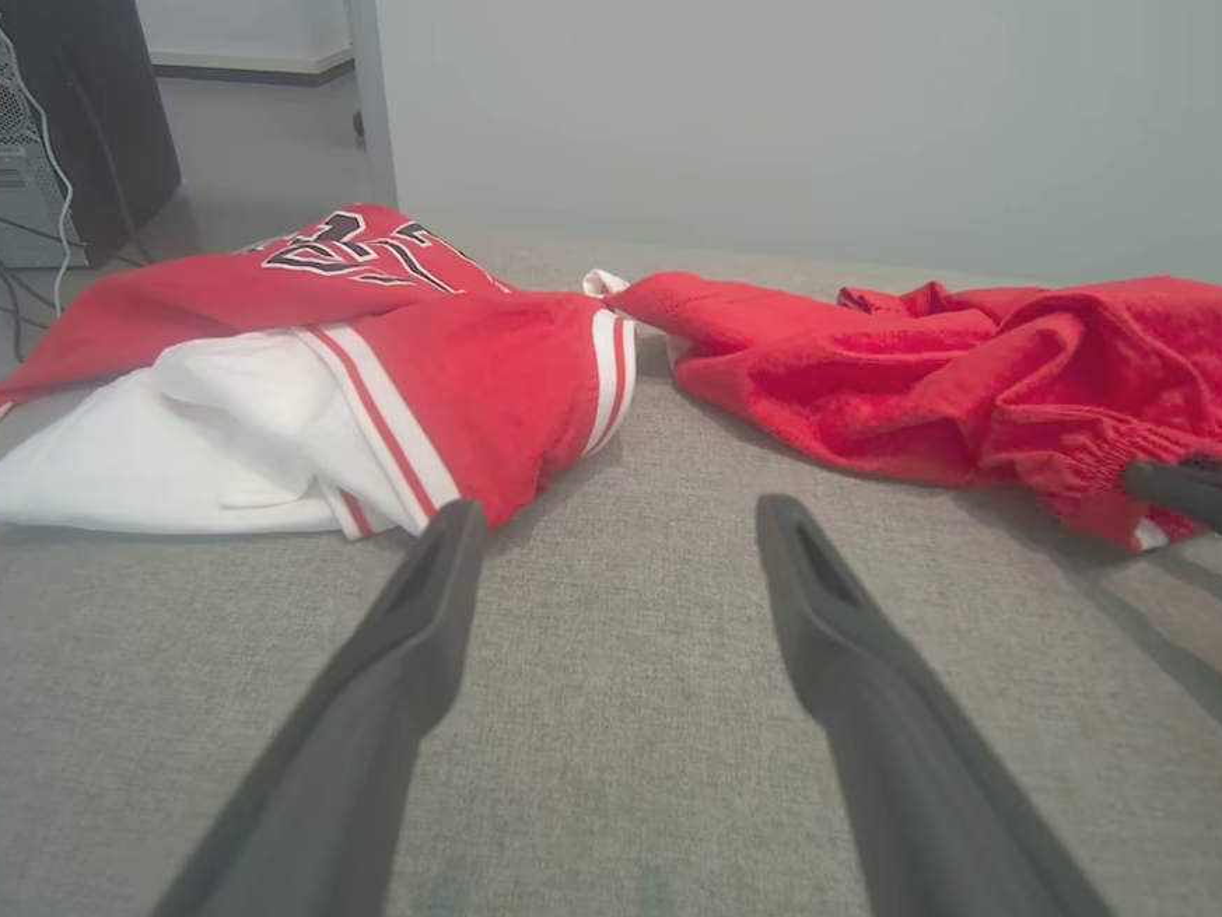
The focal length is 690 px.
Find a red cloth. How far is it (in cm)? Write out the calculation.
Position in the image: (1033, 385)
Edges: (1067, 522), (1069, 288)
Size in the image = sqrt((1069 - 1067)**2 + (522 - 288)**2) = 234 px
Real size ~ 8.3 cm
Distance = focal length * real size / size in the image = 690 * 8.3 / 234 = 24.5 cm
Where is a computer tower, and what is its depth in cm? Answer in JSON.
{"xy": [63, 0], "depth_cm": 106.4}
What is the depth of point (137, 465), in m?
0.237
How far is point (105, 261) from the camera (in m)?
1.223
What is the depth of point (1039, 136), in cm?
65.8
